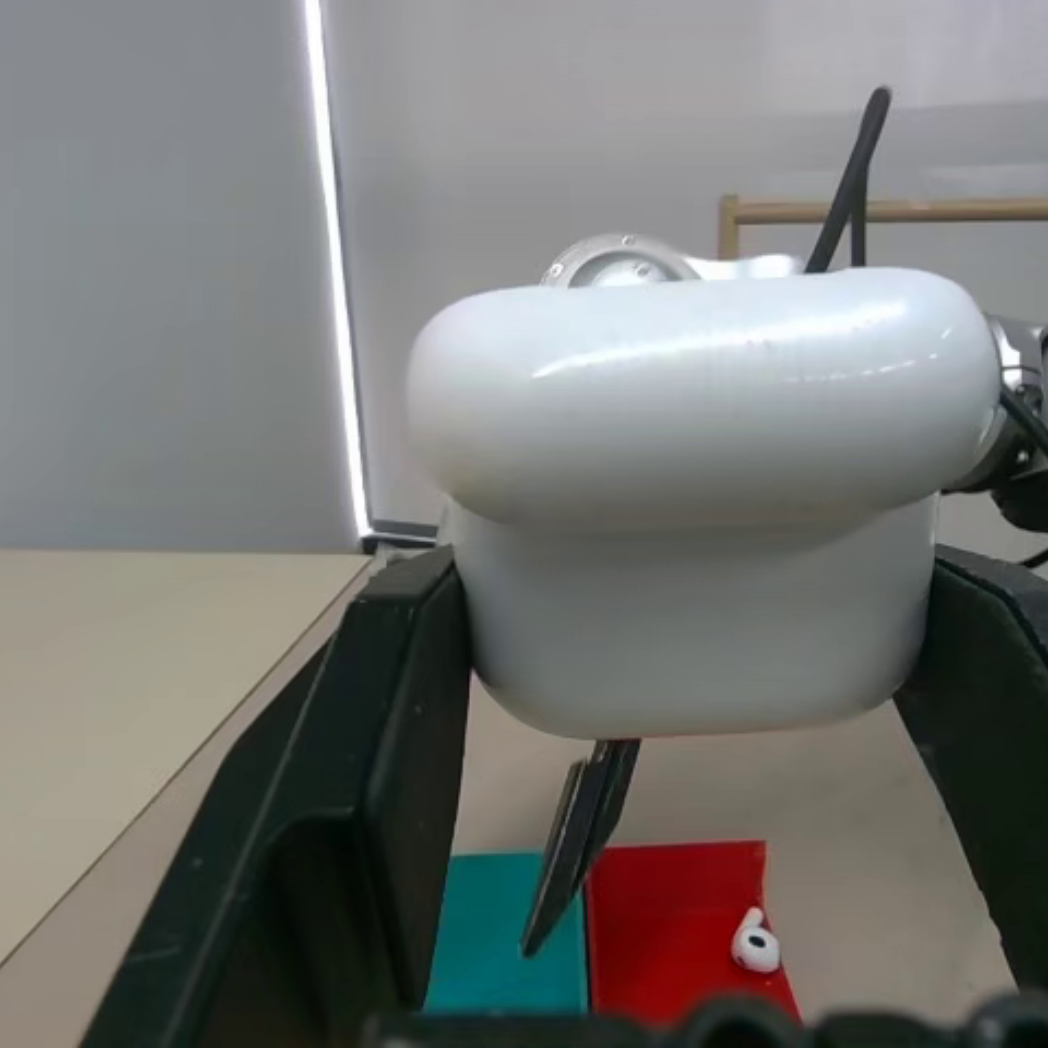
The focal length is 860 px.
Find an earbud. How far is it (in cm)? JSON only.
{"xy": [752, 944], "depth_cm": 30.6}
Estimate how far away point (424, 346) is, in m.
0.077
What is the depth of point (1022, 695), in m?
0.070
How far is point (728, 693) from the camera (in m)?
0.091
